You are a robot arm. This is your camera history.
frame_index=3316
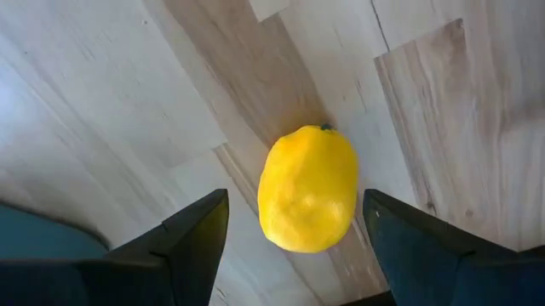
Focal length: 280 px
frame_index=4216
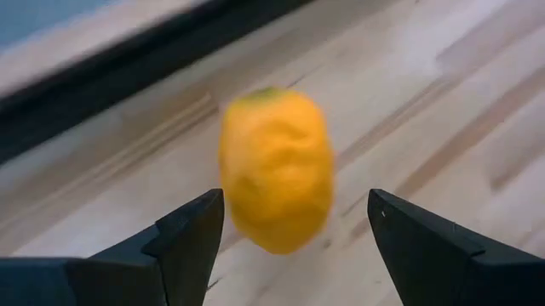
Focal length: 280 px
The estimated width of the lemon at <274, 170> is 4.9 cm.
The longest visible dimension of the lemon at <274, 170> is 7.3 cm.
